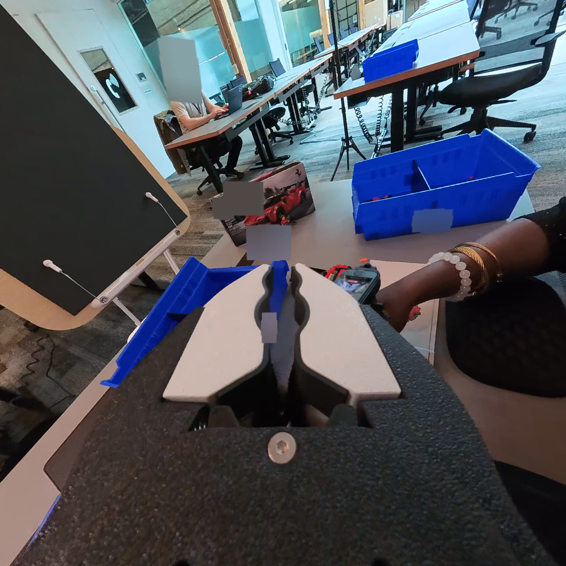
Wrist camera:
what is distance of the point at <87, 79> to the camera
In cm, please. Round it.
361 cm
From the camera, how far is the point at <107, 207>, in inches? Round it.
17 in
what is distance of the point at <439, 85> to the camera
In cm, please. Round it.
283 cm
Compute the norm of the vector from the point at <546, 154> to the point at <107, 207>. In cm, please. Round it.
259 cm
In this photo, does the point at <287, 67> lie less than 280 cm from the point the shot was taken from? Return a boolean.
False
